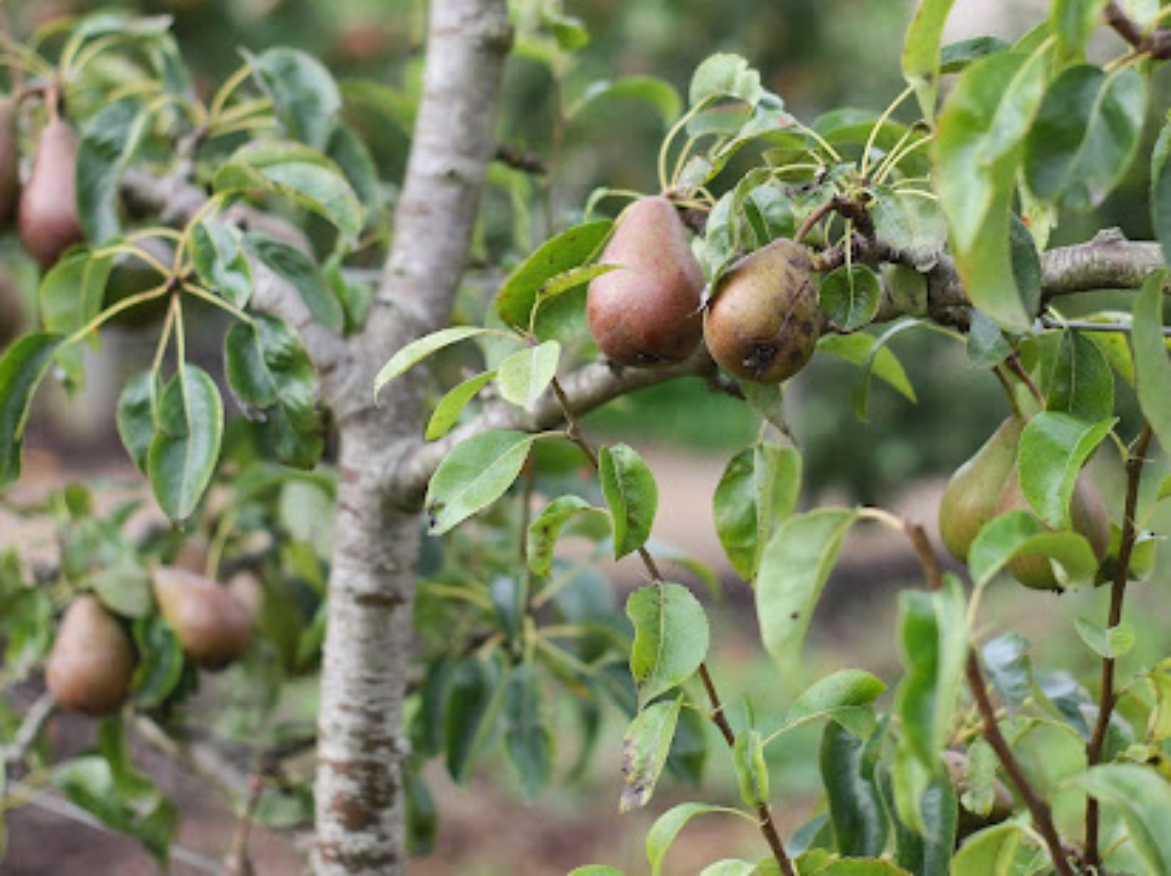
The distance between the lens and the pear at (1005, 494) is 111 centimeters.
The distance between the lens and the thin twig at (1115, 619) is 111 centimeters.
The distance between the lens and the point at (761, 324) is 102 centimeters.
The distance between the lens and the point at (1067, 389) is 111 centimeters.
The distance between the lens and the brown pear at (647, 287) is 107 centimeters.
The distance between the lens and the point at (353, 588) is 139 centimeters.
